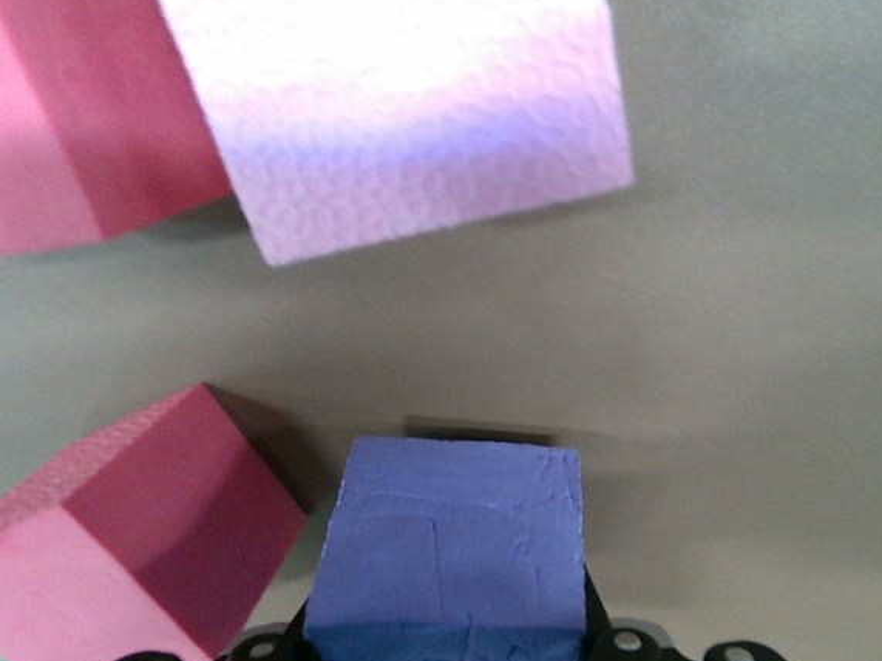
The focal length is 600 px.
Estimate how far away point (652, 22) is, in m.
0.128
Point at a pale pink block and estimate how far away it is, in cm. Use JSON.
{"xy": [376, 116], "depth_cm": 8.3}
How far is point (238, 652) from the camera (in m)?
0.111
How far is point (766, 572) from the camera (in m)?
0.193
